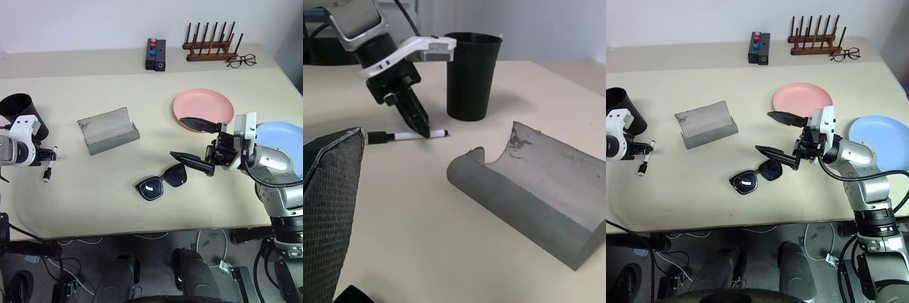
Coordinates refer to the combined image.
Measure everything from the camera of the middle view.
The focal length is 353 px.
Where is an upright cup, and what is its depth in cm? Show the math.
Pixel: (470, 76)
Opposite edges: (446, 76), (492, 76)
Apparent size = 492 − 446 = 46 px
Physical size ≈ 6.3 cm
Distance = focal length × physical size / apparent size = 353 × 6.3 / 46 = 48.3 cm
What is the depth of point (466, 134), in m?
0.48
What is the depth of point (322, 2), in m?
0.35
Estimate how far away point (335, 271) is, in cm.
7.6
